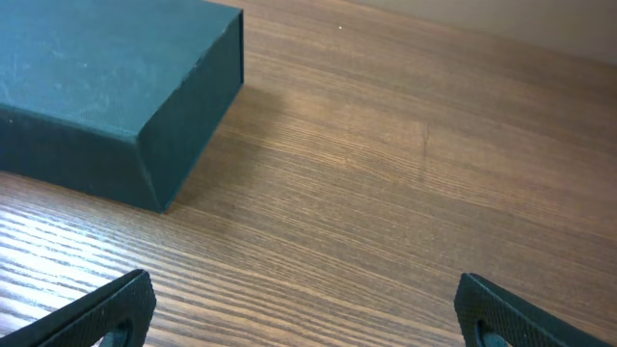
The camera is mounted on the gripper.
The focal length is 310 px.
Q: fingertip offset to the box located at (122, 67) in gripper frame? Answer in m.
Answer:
Looks like 0.126m left, 0.048m up and 0.150m forward.
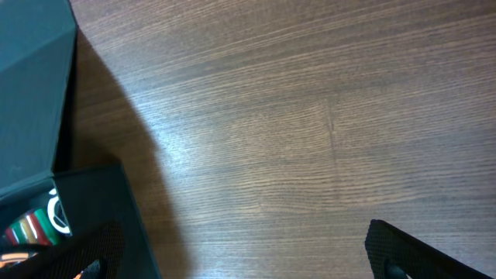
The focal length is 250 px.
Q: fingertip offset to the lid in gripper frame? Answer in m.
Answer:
Looks like 0.254m left, 0.074m up and 0.258m forward.
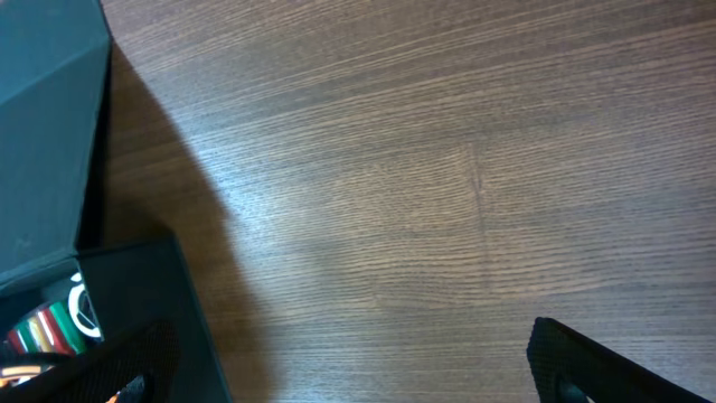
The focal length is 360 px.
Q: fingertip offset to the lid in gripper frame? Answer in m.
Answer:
Looks like 0.254m left, 0.074m up and 0.258m forward.
